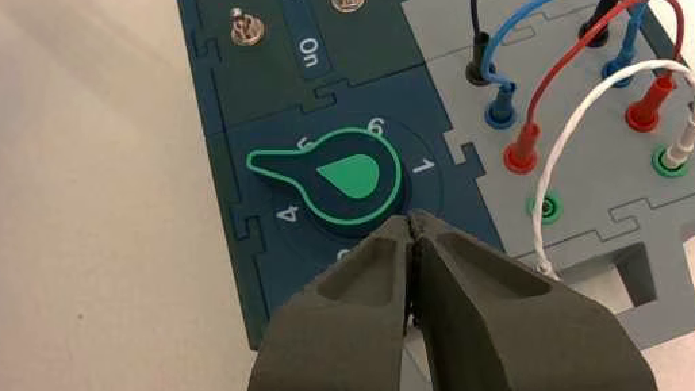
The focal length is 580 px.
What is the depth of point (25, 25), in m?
0.42
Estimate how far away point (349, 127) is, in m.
0.26
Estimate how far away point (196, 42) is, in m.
0.29
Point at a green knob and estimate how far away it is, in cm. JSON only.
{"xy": [348, 176], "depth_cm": 22.7}
